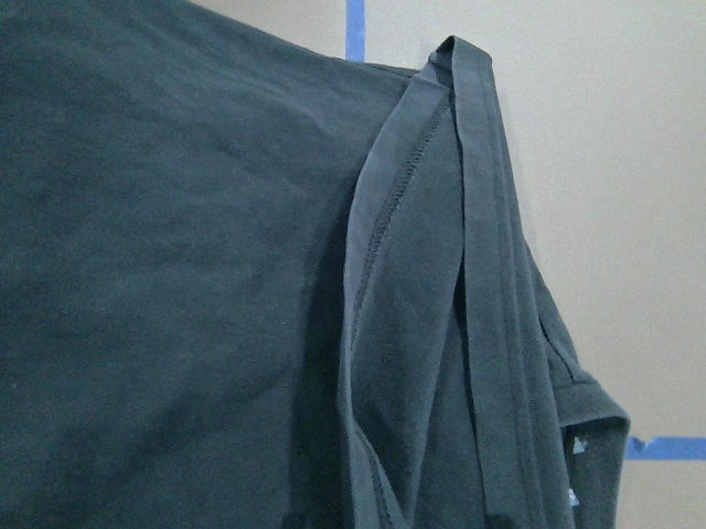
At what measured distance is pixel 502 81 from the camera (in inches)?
11.05

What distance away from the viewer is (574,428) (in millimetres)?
209

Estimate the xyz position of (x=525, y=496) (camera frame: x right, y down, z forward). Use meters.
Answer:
(0.063, 0.086, 0.187)

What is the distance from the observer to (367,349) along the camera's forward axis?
197mm

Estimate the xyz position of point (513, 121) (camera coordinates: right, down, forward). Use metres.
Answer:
(0.085, -0.075, 0.272)

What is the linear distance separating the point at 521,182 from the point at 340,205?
100mm

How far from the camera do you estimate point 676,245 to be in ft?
0.90

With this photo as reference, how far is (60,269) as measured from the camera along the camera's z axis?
0.592 feet

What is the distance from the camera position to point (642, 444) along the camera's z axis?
0.23m

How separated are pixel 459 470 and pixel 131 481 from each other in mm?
113

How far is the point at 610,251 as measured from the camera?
0.852 ft

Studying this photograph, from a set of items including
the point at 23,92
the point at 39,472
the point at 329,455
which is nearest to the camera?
the point at 39,472

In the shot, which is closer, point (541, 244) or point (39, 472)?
point (39, 472)

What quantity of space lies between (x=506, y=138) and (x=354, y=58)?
8.9cm

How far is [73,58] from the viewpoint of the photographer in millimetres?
214

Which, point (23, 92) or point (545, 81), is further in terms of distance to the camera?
point (545, 81)

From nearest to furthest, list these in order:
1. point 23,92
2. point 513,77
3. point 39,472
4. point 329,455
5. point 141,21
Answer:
point 39,472 < point 329,455 < point 23,92 < point 141,21 < point 513,77

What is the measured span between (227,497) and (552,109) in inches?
9.88

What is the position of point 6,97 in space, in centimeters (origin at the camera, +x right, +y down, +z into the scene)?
(-13.8, -6.6, 20.1)

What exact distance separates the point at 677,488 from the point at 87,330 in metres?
0.25

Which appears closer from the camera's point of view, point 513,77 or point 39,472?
point 39,472

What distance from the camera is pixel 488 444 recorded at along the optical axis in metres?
0.19

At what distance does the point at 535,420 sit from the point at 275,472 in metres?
0.10
